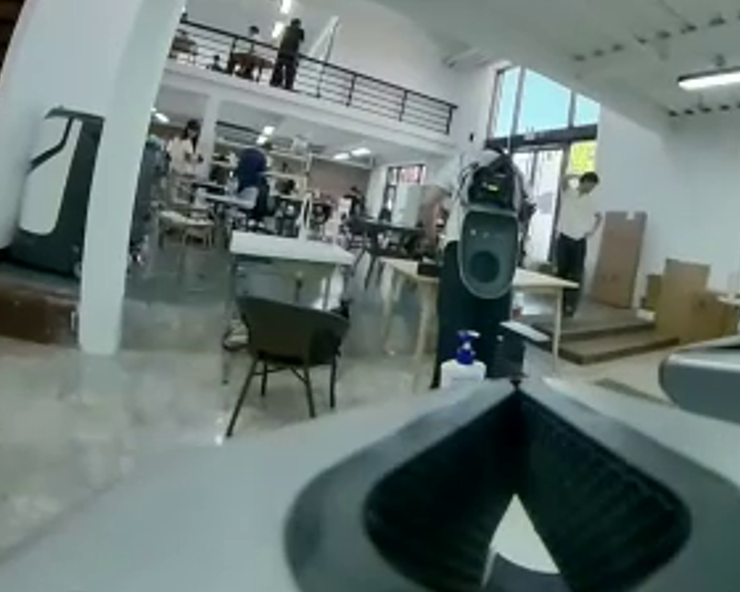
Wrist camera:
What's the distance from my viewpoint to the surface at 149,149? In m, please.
2.88 meters

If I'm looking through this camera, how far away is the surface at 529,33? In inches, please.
97 inches

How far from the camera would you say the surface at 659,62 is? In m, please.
2.02 meters

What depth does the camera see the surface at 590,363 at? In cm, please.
283 centimeters

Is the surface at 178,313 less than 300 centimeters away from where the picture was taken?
Yes

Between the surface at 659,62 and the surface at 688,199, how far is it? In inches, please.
69 inches

